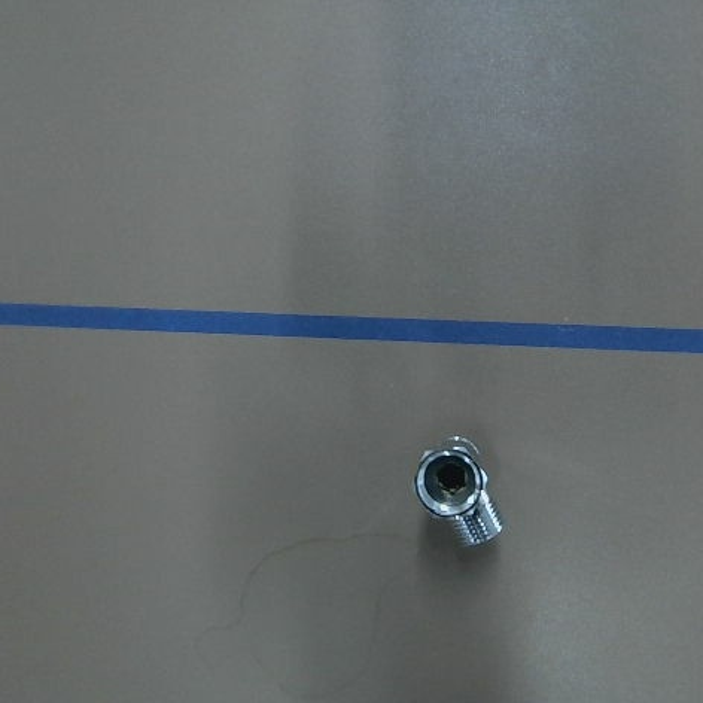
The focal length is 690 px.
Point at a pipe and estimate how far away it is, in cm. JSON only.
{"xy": [460, 499], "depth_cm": 24.6}
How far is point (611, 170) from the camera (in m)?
0.297
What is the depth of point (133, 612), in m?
0.310
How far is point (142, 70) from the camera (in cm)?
31.5
